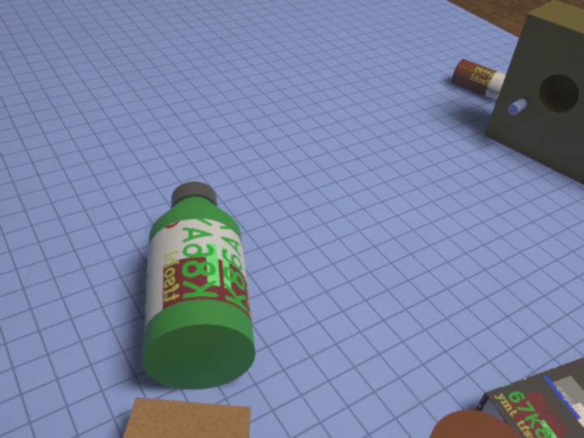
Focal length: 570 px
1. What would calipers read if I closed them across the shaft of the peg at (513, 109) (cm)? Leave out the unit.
0.9
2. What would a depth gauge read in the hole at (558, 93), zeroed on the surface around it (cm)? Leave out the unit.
3.2
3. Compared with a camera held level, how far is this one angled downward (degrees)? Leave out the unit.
41
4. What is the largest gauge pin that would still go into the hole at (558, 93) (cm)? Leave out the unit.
3.1
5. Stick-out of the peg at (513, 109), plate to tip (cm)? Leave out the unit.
1.5
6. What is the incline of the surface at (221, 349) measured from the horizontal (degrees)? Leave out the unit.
90
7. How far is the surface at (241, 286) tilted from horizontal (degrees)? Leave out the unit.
57
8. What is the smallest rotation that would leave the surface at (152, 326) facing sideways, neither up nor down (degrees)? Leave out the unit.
35
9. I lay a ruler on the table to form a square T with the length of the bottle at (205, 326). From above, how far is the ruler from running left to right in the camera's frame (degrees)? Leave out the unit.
13
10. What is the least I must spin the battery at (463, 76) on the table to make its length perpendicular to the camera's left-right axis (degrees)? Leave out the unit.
56
